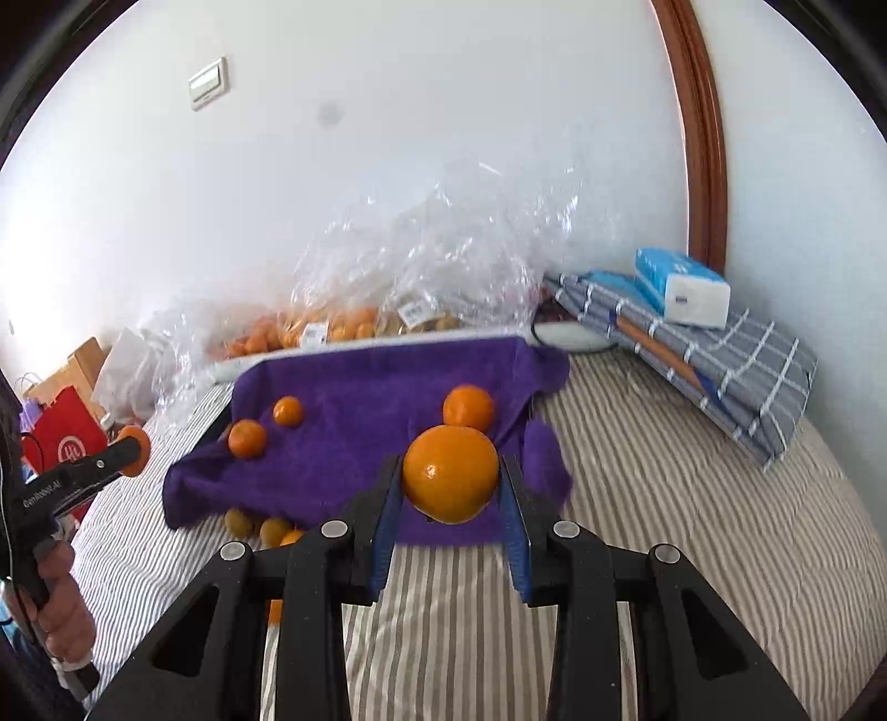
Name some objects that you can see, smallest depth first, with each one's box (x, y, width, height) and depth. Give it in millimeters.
1. blue tissue pack: [635, 247, 95, 82]; 298 mm
2. purple cloth: [163, 338, 409, 207]; 332 mm

